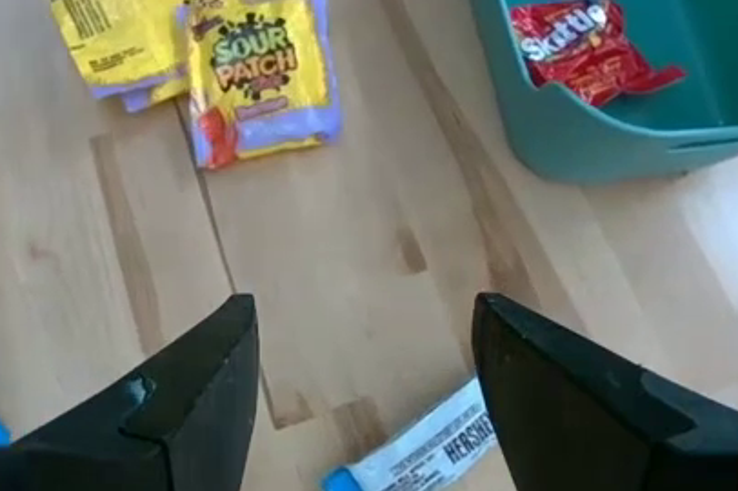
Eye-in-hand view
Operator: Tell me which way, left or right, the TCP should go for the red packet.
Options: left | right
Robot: right
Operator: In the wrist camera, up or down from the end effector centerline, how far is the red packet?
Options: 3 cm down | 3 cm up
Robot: 3 cm up
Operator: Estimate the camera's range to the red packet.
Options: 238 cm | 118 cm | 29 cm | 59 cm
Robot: 29 cm
